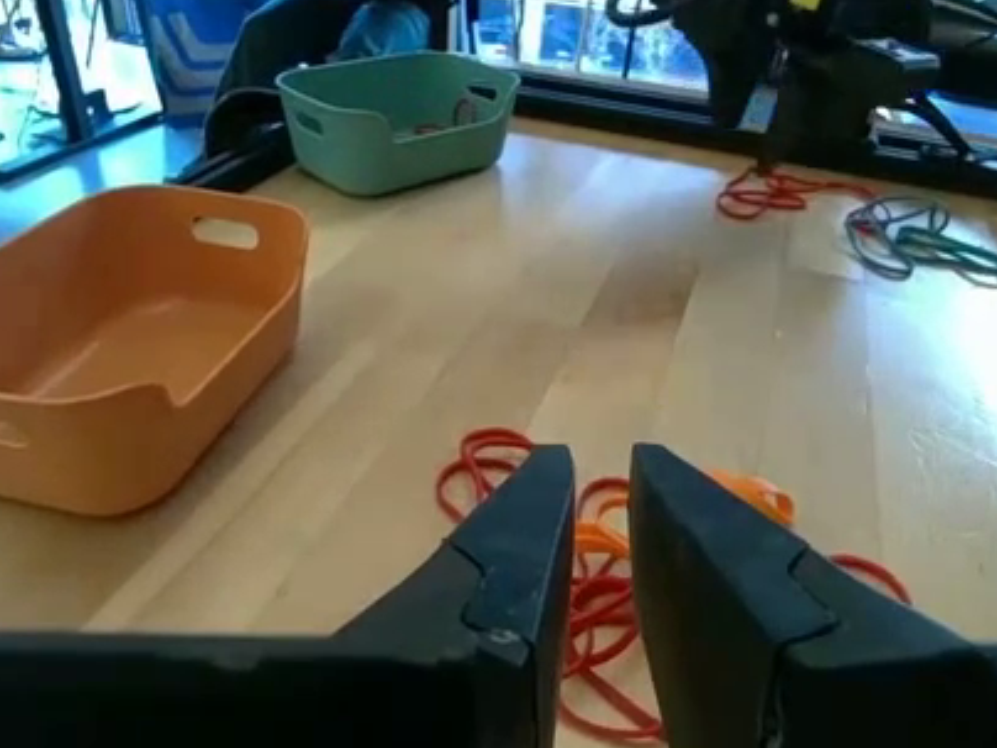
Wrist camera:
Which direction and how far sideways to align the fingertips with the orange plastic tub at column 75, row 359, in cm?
19.8 left

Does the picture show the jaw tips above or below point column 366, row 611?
above

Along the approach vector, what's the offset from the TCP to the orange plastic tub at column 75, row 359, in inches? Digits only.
8.5

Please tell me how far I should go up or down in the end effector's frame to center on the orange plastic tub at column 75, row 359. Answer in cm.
6.6 down

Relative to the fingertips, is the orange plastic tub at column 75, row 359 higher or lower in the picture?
higher

